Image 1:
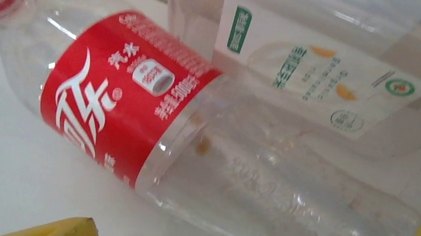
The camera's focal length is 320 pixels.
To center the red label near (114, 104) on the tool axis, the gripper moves 0.048 metres to the left and 0.029 metres up.
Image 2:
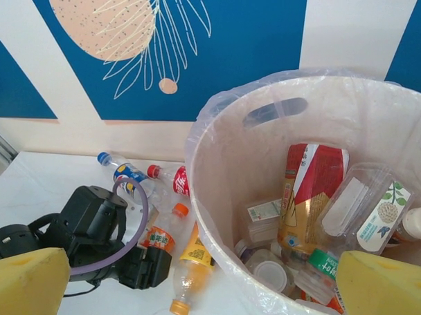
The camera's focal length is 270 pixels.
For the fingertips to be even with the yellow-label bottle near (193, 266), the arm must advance 0.257 metres.
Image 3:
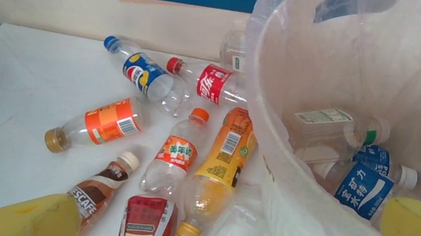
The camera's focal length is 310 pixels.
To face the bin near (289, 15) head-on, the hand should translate 0.051 metres to the right and 0.020 metres up.
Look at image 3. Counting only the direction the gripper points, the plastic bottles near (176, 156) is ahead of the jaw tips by 0.290 metres.
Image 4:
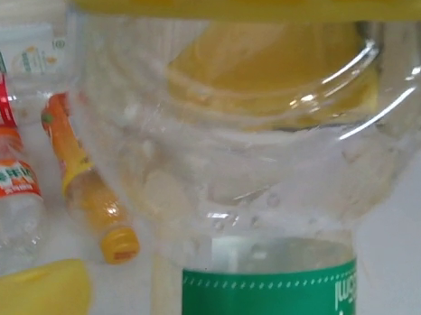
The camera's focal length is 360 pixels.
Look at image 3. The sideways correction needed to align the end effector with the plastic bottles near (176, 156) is 0.075 metres to the left.
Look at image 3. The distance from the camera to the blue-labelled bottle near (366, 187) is 0.355 metres.
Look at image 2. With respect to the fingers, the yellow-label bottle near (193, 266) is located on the left.
